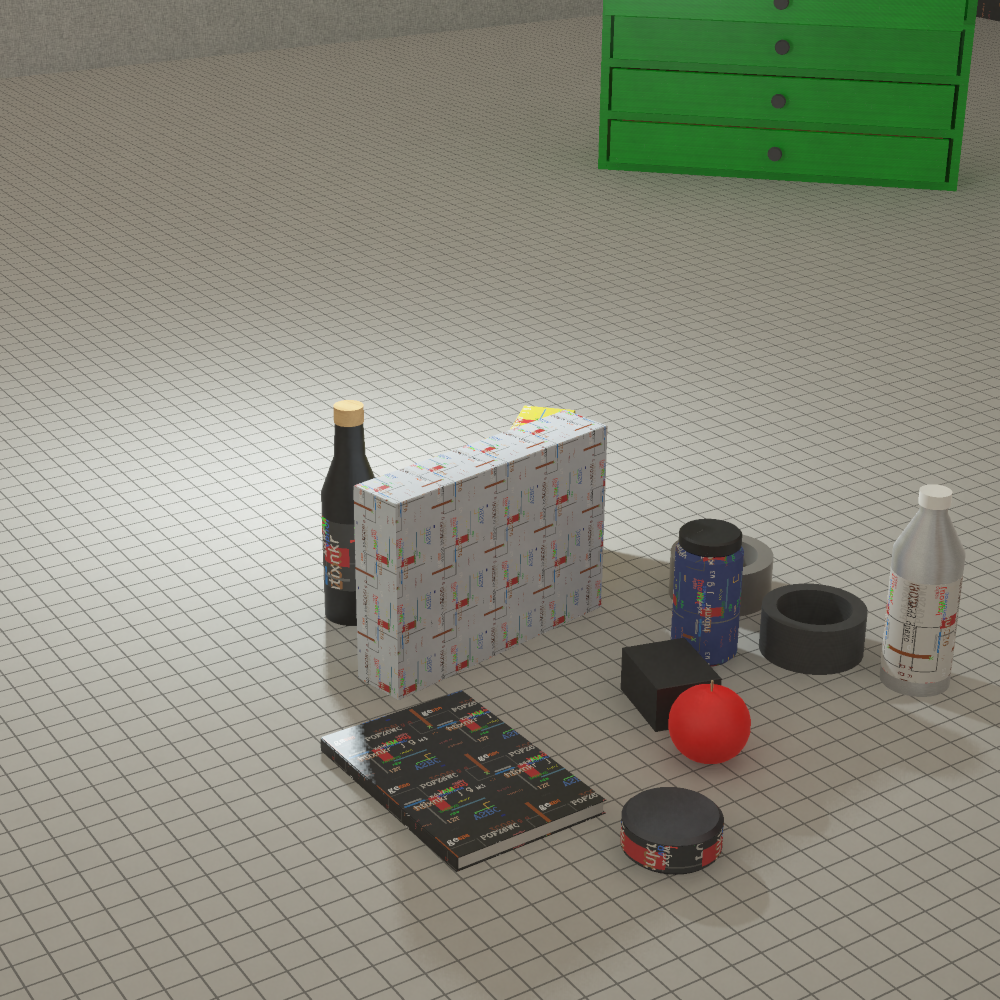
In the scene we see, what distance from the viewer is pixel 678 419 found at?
8.044ft

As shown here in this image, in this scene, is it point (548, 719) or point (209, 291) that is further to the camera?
point (209, 291)

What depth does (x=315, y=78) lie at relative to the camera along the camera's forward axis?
14.495ft

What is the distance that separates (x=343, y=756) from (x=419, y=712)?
0.331 feet

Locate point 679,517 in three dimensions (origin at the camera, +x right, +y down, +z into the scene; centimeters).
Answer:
(20.8, 2.0, 217.1)

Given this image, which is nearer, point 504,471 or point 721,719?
point 721,719

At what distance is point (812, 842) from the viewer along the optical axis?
157.6 centimetres

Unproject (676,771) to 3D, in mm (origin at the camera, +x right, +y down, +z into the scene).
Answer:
(158, 243, 1675)

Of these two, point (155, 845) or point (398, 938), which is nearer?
point (398, 938)

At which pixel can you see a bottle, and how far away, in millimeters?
(923,600), 1758 millimeters

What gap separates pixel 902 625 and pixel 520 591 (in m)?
0.373

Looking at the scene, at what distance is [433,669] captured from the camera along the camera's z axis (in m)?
1.805

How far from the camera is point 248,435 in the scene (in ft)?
7.835

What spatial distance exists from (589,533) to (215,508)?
1.650ft

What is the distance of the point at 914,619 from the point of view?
1768 millimetres

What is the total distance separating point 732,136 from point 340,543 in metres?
1.929

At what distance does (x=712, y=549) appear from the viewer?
179.3 centimetres

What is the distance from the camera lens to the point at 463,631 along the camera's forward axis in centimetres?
182.0
